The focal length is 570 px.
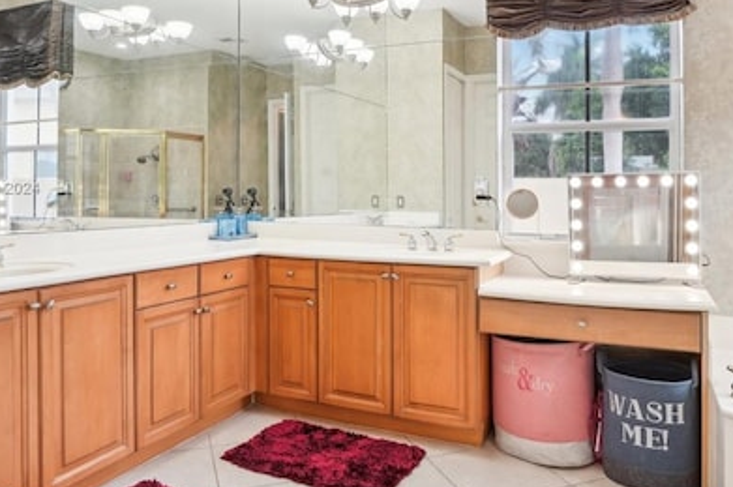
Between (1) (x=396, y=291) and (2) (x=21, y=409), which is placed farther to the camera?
(1) (x=396, y=291)

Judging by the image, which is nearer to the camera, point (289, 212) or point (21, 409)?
point (21, 409)

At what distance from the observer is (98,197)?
2883 millimetres

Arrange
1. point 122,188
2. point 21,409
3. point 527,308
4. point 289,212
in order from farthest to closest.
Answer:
point 289,212, point 122,188, point 527,308, point 21,409

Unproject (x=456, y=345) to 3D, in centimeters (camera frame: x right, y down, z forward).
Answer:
(41, 45, 263)

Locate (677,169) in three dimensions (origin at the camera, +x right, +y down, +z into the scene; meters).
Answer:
(1.50, -0.36, 2.65)

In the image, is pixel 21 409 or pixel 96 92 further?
pixel 96 92

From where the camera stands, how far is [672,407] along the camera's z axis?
2.24m

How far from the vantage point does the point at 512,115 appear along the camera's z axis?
2952 mm

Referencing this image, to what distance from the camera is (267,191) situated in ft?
12.1

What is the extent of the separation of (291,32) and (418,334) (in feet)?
6.77

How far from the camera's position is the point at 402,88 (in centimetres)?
325

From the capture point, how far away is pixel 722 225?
259 centimetres

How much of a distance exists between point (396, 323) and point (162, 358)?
3.41 ft

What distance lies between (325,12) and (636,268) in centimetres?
229

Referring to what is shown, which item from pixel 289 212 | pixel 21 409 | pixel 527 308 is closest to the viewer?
pixel 21 409

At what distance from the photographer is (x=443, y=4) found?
3046 mm

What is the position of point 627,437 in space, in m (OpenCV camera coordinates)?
(1.05, 0.77, 2.33)

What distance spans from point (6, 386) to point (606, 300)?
7.17 ft

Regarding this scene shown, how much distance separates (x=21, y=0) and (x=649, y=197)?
2.90 m

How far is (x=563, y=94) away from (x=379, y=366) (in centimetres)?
164

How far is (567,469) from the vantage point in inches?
98.5

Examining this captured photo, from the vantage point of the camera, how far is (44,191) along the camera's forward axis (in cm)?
262
